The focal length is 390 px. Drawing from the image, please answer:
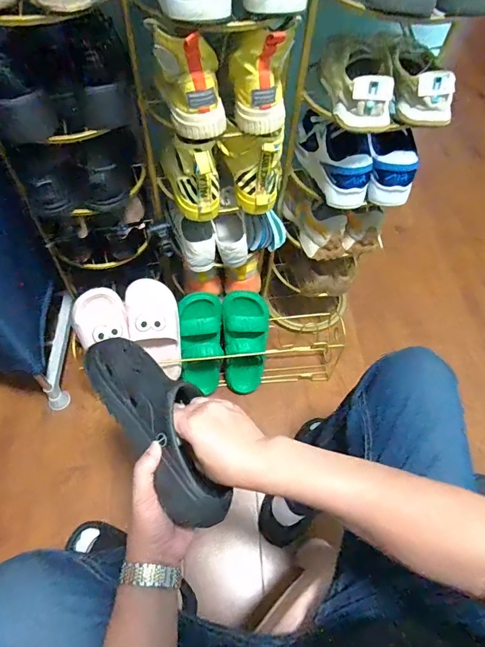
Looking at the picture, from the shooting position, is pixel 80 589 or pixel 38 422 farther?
pixel 38 422

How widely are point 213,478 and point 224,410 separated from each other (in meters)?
0.073

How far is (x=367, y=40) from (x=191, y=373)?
0.724 metres

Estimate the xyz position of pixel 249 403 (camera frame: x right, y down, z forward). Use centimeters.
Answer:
(1.9, 20.6, 100.8)

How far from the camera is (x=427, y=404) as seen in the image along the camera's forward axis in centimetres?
55.0

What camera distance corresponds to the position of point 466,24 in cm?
151.0

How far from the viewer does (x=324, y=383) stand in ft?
3.509

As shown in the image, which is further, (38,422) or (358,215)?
(38,422)

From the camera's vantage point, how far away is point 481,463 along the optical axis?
1062 mm

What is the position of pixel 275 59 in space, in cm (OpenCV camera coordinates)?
(4.6, -36.9, 54.7)

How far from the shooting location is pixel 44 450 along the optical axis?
924 mm

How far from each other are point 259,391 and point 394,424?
0.512 meters

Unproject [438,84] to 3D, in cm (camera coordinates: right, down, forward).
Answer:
(28.9, -35.3, 58.0)

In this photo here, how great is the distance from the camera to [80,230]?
788 millimetres

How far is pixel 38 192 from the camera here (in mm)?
664

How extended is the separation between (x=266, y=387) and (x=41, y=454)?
1.852ft

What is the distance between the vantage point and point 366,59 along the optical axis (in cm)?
60.9

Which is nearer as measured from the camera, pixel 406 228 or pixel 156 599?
pixel 156 599

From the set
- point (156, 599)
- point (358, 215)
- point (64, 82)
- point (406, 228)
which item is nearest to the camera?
point (156, 599)

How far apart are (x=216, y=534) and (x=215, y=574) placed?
7.7cm

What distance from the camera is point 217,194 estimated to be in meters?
0.685

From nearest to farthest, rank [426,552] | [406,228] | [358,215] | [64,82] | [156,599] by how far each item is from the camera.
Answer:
[426,552], [156,599], [64,82], [358,215], [406,228]

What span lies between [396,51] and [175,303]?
0.606m
